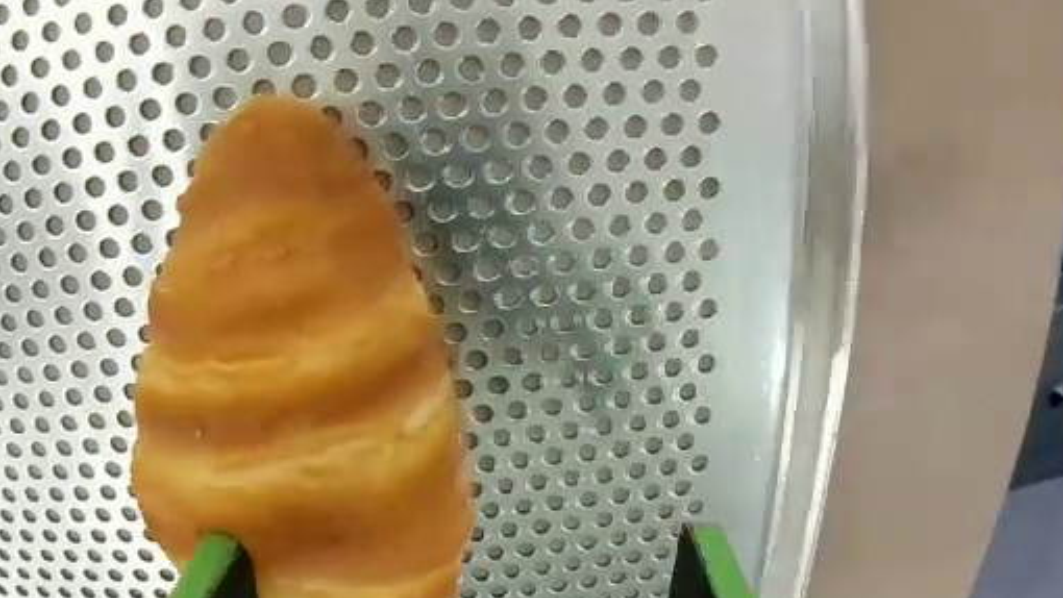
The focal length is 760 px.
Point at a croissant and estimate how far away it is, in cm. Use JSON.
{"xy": [301, 419], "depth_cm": 12.3}
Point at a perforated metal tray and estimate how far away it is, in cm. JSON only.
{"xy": [578, 19], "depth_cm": 14.1}
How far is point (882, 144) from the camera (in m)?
0.15
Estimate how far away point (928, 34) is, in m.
0.14
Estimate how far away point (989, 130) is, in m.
0.15
